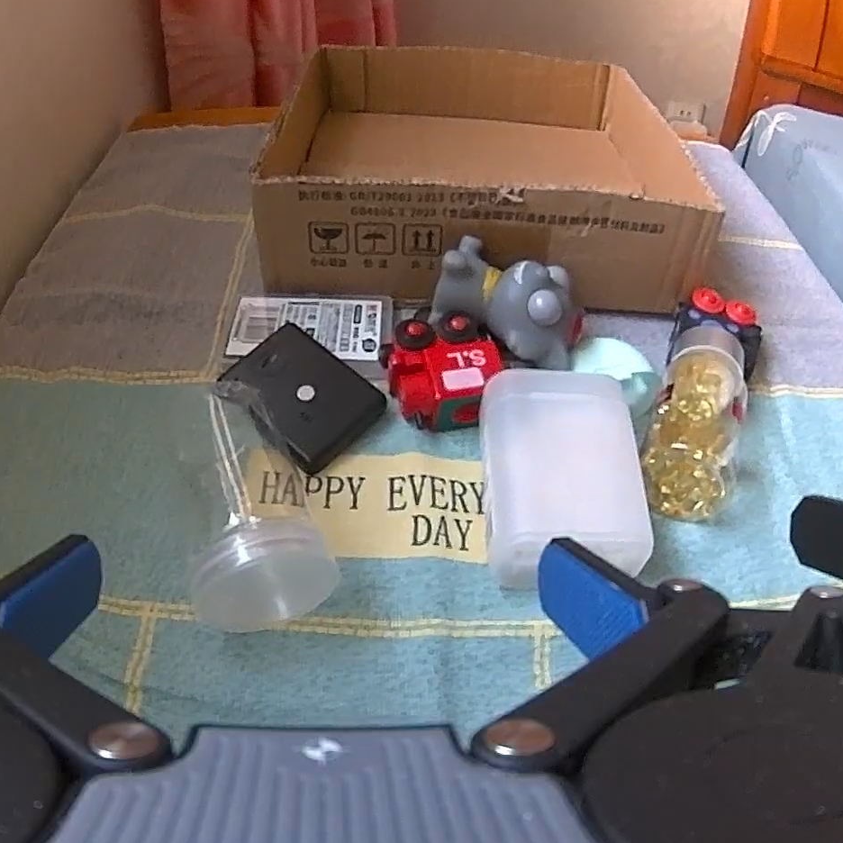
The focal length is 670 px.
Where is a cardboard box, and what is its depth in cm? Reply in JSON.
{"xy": [391, 154], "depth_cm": 47.2}
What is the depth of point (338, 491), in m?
0.287
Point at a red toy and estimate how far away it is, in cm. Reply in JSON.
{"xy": [441, 369], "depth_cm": 29.7}
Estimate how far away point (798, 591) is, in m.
0.230
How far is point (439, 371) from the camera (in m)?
0.296
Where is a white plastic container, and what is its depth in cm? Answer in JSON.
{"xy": [561, 455], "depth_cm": 24.6}
